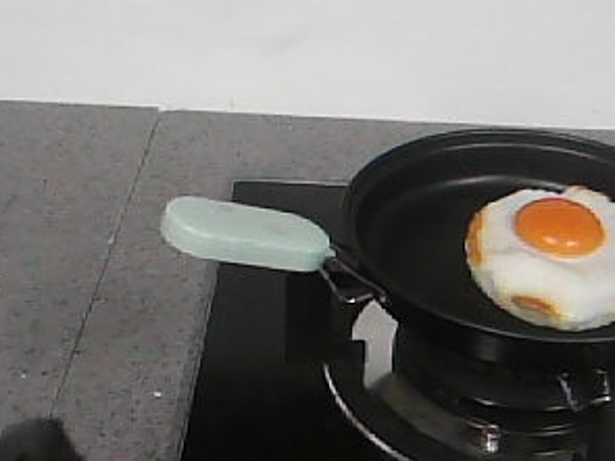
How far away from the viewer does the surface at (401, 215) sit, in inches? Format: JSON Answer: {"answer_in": 18.5}
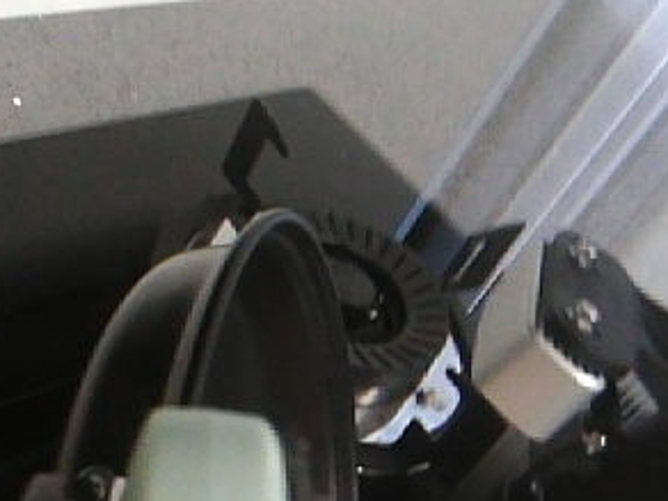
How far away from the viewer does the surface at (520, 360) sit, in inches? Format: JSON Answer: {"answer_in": 10.8}
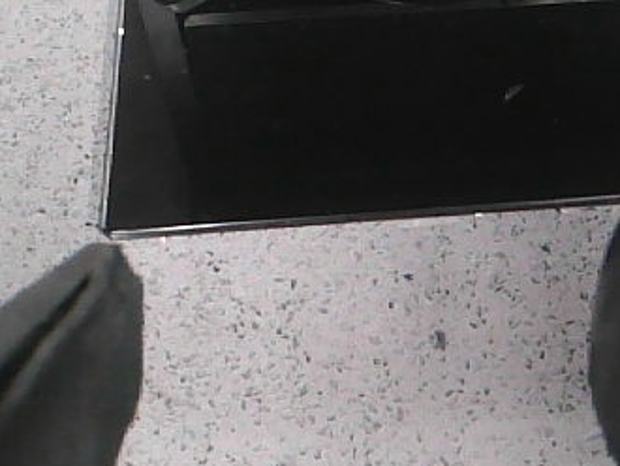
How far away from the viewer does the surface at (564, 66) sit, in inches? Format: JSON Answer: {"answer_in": 13.3}
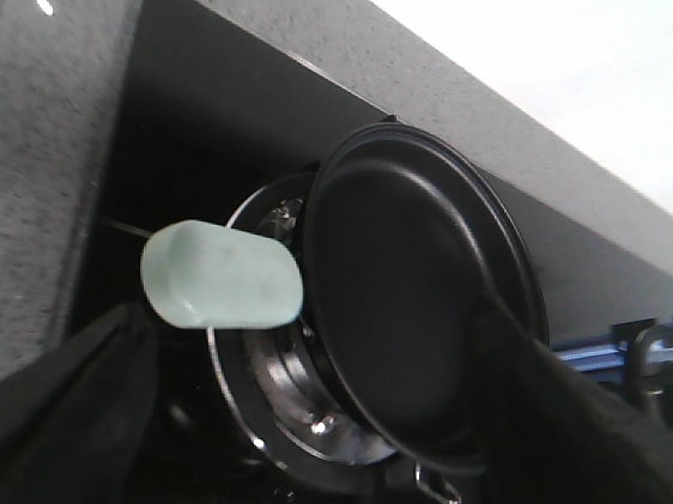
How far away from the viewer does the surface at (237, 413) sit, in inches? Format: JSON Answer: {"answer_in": 11.2}
